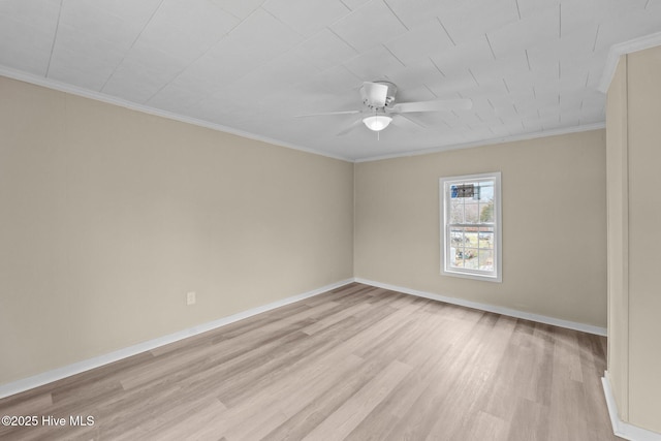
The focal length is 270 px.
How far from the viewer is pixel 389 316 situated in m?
3.77

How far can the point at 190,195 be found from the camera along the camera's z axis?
10.3 ft

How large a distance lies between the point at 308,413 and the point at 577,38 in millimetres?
2992

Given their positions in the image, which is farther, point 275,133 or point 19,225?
point 275,133

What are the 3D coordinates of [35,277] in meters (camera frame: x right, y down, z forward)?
(-2.39, 0.46, 2.21)

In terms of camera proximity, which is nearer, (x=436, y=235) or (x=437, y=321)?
(x=437, y=321)

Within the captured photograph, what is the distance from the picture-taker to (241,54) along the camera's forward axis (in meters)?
1.82

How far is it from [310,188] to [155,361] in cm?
305

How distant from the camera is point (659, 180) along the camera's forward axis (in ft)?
5.40

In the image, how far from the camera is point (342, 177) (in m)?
5.23

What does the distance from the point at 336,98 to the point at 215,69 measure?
1013 millimetres

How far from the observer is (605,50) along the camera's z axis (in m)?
1.75

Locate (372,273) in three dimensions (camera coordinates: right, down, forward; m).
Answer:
(0.81, 1.02, 5.29)

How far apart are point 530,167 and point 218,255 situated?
13.9ft

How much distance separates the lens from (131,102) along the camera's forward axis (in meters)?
2.66

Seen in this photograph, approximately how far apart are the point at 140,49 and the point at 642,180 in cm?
328

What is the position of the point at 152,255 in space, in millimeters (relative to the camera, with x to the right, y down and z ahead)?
(-1868, 368, 2865)

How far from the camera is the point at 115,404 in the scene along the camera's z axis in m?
2.04

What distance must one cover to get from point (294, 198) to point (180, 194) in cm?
171

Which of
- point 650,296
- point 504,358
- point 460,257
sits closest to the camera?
point 650,296

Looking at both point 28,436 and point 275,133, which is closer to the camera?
point 28,436

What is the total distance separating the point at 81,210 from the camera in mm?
2428

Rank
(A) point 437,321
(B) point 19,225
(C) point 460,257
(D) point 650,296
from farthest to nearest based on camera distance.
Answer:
(C) point 460,257, (A) point 437,321, (B) point 19,225, (D) point 650,296
